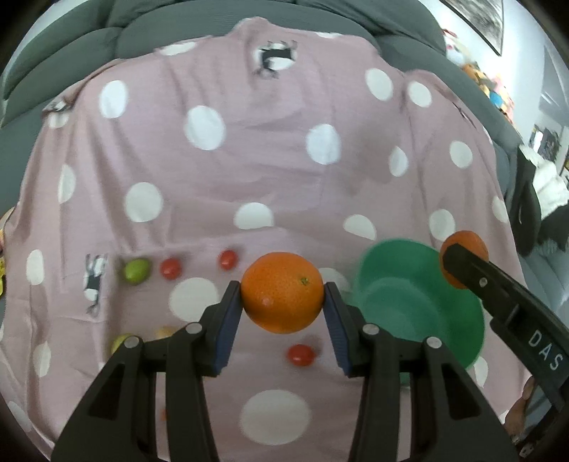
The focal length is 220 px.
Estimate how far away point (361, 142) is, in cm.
36.5
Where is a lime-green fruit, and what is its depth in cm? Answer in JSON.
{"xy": [137, 270], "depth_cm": 25.7}
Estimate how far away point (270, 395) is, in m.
0.183
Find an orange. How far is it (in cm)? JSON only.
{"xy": [281, 286], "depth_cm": 9.9}
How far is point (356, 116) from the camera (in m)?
0.333
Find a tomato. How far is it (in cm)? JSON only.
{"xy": [301, 355], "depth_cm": 20.6}
